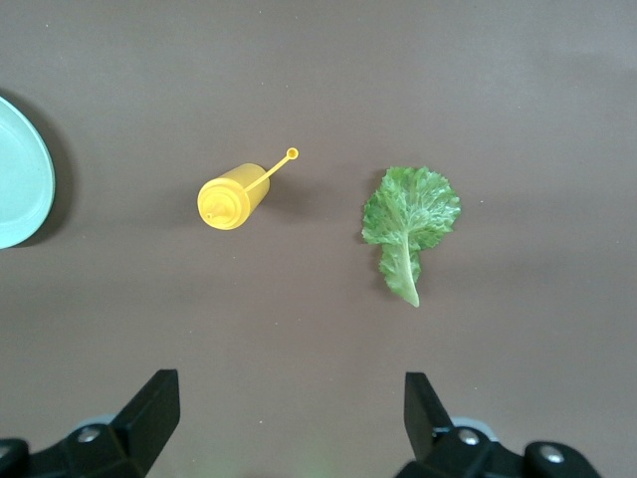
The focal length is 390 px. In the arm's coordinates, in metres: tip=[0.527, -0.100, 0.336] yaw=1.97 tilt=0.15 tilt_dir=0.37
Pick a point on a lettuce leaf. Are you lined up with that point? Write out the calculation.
Lettuce leaf: at (412, 209)
Spot straight below the gripper: (310, 217)
Gap right in the image ≈ 0.125 m
Gap up in the image ≈ 0.013 m
Image right, in the arm's axes = (cos(yaw), sin(yaw)) = (cos(1.97), sin(1.97)) = (-0.389, 0.921)
Image up, in the arm's axes = (-sin(yaw), cos(yaw)) = (-0.921, -0.389)
Move = gap right × image right + gap up × image up = 0.125 × (-0.389, 0.921) + 0.013 × (-0.921, -0.389) = (-0.061, 0.110) m
Goal = tip + move = (0.527, -0.100) + (-0.061, 0.110) = (0.466, 0.010) m
Length of the move = √((-0.061)² + 0.110²) = 0.126 m
Lined up (within 0.02 m)? 0.126 ≥ 0.02, so no
